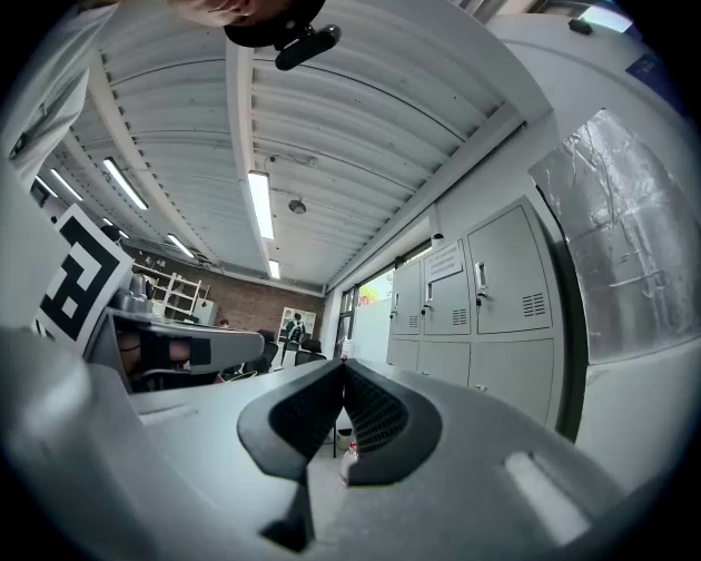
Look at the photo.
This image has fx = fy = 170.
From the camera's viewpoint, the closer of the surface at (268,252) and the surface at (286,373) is the surface at (286,373).
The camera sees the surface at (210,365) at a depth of 0.09 metres.
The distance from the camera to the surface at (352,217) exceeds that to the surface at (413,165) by 0.86 metres.
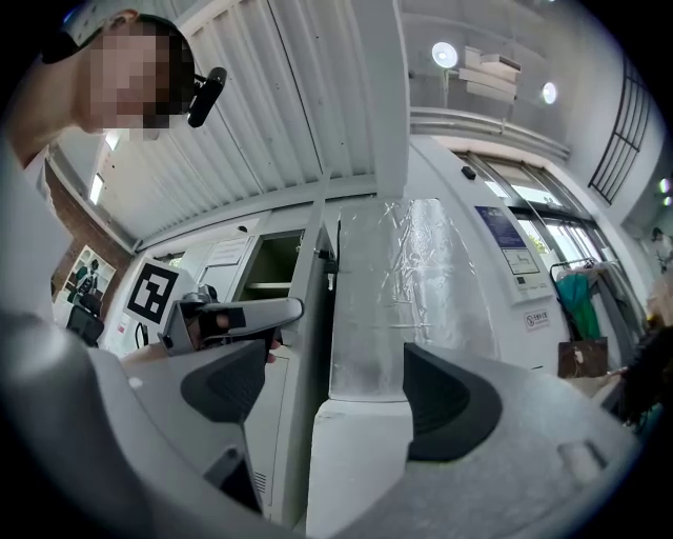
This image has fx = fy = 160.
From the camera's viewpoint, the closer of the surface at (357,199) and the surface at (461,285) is the surface at (461,285).
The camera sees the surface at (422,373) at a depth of 0.06 metres.
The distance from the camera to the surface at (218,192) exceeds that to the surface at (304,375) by 1.27 metres.
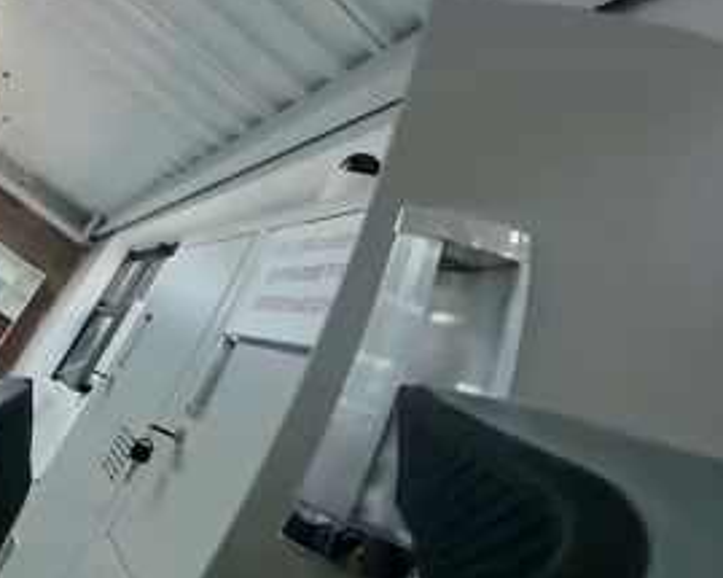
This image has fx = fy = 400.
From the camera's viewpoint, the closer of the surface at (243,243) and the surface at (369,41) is the surface at (243,243).
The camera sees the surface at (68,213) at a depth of 3.80 metres.
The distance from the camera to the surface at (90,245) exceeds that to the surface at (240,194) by 2.03 metres.
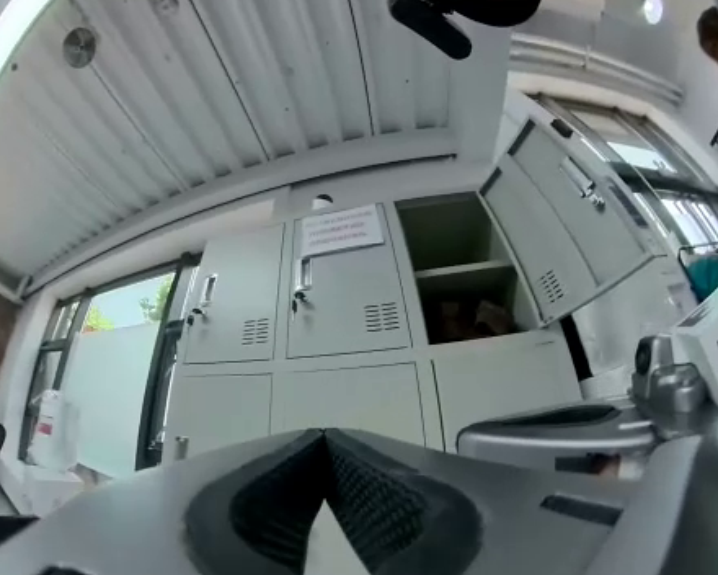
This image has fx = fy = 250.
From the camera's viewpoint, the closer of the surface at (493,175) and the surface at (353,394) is the surface at (353,394).
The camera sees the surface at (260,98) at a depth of 1.20 metres.
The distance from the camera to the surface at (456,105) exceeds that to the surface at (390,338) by 0.79 metres.
